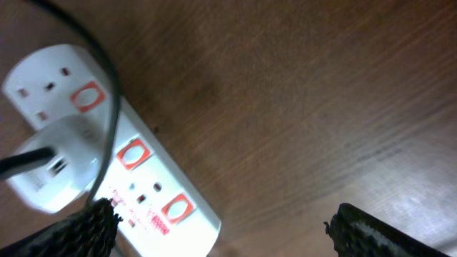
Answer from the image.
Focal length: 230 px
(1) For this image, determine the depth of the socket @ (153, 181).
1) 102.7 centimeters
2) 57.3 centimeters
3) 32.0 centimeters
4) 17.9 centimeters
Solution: 4)
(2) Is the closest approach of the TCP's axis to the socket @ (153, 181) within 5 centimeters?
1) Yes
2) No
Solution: 2)
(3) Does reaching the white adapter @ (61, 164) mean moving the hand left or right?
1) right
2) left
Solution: 2)
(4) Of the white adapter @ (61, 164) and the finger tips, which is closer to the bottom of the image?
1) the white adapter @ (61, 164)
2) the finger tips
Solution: 2)
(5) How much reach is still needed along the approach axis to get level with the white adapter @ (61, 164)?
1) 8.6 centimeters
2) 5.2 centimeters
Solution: 2)
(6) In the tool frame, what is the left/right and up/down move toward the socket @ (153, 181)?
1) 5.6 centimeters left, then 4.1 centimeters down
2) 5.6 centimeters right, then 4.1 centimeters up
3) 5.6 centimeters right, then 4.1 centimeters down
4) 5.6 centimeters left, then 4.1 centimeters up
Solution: 1)
